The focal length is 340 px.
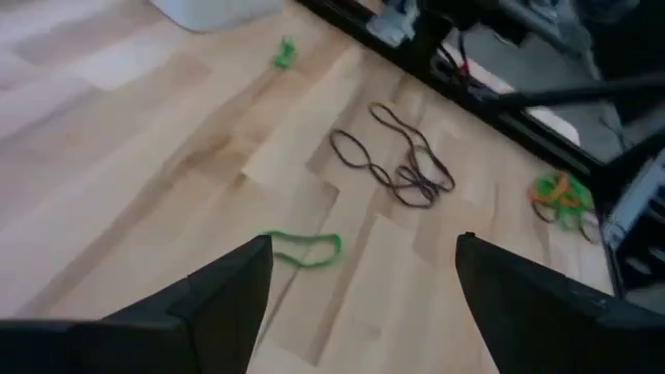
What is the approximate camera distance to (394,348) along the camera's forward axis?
266 mm

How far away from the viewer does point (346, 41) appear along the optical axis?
50.2 cm

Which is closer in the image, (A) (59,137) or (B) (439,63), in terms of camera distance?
(A) (59,137)

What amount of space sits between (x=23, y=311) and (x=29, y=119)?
0.147 metres

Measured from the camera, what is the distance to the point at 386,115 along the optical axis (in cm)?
43.4

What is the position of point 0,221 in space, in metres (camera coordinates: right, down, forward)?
(-0.211, 0.020, 0.210)

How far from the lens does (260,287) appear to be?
3.65 inches

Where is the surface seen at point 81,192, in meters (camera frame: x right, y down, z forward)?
(-0.182, 0.002, 0.238)

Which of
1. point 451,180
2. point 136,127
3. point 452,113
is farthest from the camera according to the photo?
point 452,113

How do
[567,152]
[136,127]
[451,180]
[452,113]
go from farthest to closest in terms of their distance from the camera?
[567,152], [452,113], [451,180], [136,127]

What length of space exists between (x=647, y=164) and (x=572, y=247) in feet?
0.609

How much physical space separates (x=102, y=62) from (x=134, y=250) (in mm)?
192

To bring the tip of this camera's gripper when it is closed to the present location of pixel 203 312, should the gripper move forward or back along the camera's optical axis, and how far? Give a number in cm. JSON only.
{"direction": "back", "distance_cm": 4.7}

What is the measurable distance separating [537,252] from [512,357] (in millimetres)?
381

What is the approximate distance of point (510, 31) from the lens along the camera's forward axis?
788mm

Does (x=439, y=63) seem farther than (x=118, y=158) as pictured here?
Yes

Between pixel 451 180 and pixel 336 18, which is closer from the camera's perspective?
pixel 451 180

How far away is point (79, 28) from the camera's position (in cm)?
31.8

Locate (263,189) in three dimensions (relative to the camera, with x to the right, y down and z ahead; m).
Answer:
(-0.064, -0.001, 0.299)

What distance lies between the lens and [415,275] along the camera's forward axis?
1.026ft

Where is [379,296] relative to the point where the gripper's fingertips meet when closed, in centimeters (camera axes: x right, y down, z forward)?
(2.8, 7.1, 17.7)

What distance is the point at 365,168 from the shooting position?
0.364m

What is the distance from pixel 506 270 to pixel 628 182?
575 millimetres

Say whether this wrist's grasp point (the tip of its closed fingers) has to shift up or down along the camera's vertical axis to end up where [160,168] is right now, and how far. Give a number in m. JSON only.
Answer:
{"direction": "up", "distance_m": 0.037}

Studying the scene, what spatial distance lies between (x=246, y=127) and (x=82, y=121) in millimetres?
133

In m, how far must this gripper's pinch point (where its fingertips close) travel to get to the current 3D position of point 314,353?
0.165

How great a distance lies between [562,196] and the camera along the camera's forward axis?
47.4 centimetres
